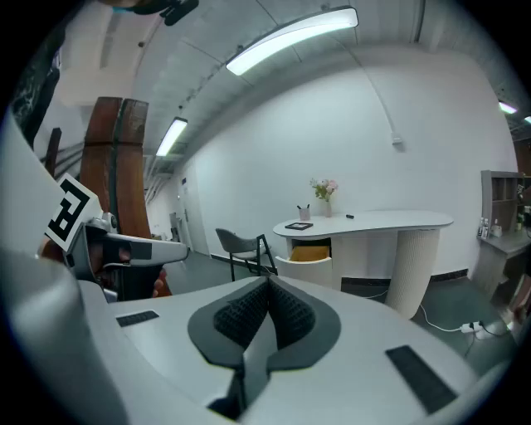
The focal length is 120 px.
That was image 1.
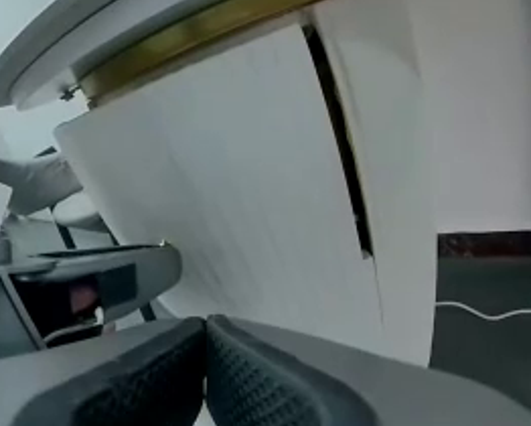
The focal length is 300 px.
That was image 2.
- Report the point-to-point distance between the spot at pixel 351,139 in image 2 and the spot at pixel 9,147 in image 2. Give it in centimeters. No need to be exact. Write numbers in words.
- Two hundred sixty-nine centimetres.
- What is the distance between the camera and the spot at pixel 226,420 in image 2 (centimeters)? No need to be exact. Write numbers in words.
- Nine centimetres.
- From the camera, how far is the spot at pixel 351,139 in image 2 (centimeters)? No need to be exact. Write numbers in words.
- Twenty-three centimetres.
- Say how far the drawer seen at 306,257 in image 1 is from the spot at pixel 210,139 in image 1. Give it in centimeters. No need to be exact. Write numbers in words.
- Two hundred forty-nine centimetres.
